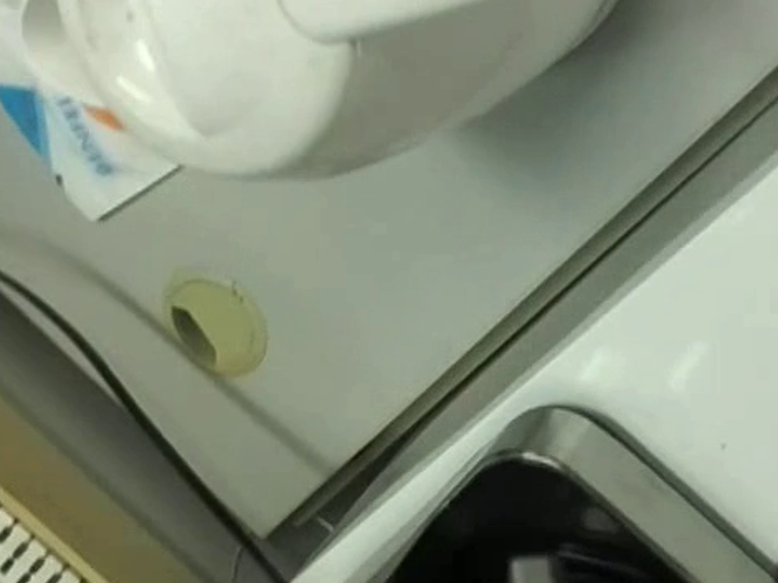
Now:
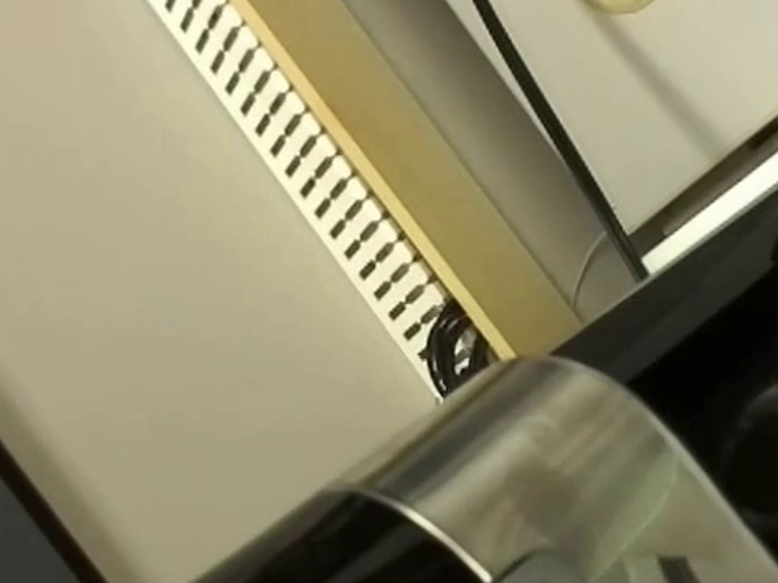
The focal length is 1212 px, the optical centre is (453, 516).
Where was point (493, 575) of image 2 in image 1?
out of view
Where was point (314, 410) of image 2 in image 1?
out of view
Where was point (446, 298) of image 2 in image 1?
out of view
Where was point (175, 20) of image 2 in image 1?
out of view
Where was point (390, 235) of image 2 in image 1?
out of view
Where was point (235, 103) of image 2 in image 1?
out of view
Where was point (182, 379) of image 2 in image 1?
out of view
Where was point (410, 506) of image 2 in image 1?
out of view
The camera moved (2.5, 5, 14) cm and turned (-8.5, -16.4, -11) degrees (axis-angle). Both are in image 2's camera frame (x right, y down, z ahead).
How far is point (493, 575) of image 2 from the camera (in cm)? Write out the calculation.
In image 1: out of view, so can't triangulate
Estimated depth ≈ 17.6 cm
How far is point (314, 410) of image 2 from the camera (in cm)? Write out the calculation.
In image 1: out of view, so can't triangulate
Estimated depth ≈ 62.1 cm
